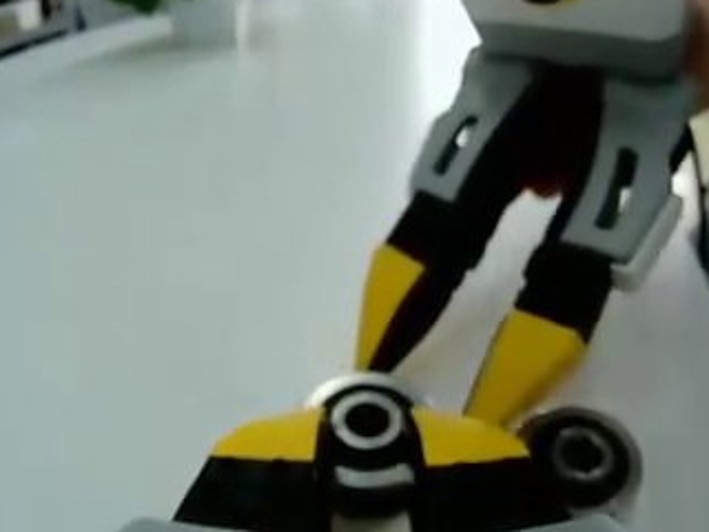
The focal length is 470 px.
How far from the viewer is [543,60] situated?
14.3cm

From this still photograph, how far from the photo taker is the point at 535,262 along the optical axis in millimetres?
126

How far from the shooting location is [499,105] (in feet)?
0.494

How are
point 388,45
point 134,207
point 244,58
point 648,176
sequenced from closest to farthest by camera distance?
point 648,176 < point 134,207 < point 244,58 < point 388,45

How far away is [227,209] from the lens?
0.263 m

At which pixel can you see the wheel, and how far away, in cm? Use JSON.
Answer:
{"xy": [366, 424], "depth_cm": 13.2}

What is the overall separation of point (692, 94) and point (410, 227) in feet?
0.340

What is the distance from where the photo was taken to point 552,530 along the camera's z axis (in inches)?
2.48

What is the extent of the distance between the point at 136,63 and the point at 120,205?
45.7 cm

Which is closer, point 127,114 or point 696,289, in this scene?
point 696,289

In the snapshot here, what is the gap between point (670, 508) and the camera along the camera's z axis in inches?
4.45

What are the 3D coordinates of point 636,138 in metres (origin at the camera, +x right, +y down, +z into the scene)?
(0.084, -0.035, 0.118)

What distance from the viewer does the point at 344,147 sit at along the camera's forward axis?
1.095 ft

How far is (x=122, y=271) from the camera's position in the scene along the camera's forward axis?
21.3 centimetres

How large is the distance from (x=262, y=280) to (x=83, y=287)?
0.090 metres

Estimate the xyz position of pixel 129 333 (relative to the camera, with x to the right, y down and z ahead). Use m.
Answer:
(-0.093, 0.031, 0.181)

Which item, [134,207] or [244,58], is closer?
[134,207]

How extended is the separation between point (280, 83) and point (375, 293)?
0.390m
